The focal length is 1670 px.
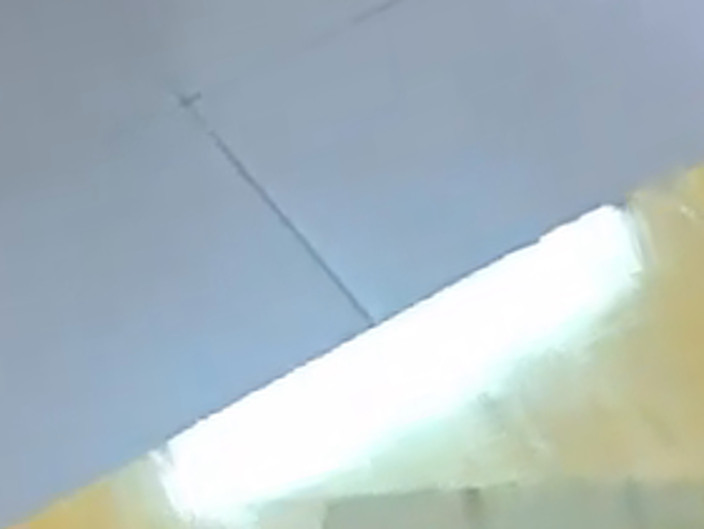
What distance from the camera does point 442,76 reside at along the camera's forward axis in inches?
58.22

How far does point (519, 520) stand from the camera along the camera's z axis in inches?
15.04

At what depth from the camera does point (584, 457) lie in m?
0.390

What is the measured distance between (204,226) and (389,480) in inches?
35.82

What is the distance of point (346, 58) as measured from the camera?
1.447 m

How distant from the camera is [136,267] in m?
1.267

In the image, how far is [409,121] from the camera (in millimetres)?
1507

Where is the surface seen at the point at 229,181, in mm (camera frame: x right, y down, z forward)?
(-95, -64, 1288)

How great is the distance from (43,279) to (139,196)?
95mm

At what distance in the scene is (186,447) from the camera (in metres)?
0.400

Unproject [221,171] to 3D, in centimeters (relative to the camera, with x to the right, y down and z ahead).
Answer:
(-10.1, -7.1, 128.5)

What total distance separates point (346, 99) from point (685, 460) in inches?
43.76

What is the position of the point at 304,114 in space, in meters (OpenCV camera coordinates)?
(-0.042, -0.133, 1.480)

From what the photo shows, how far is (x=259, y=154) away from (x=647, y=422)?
1.123m

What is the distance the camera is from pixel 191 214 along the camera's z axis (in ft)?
4.211

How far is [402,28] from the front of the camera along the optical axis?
56.06 inches
